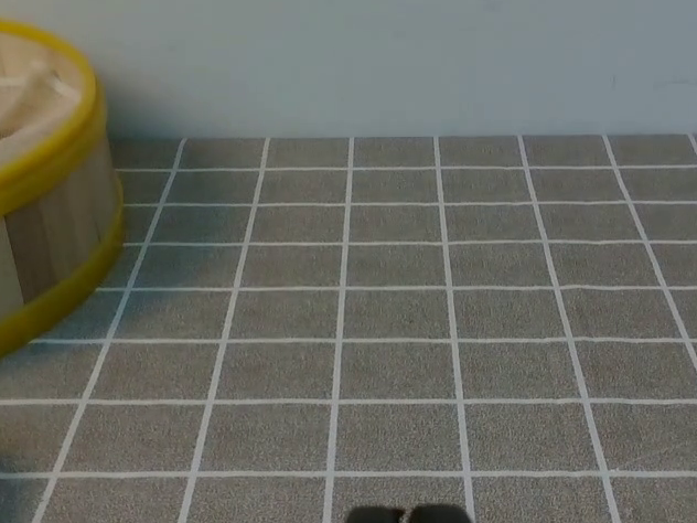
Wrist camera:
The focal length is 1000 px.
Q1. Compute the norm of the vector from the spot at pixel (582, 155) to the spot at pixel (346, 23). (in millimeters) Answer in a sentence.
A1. A string stretched from the spot at pixel (582, 155) to the spot at pixel (346, 23) would measure 140 mm.

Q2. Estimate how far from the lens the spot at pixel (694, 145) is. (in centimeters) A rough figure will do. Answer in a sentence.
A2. The depth of the spot at pixel (694, 145) is 53 cm.

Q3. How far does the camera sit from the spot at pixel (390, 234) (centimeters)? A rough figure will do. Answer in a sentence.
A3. The camera is separated from the spot at pixel (390, 234) by 46 cm.

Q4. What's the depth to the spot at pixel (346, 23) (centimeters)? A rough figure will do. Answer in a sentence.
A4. From the viewpoint of this photo, the spot at pixel (346, 23) is 52 cm away.

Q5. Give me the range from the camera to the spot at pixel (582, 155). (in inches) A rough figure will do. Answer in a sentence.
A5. The depth of the spot at pixel (582, 155) is 21 in.

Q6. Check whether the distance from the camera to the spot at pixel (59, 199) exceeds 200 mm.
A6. Yes

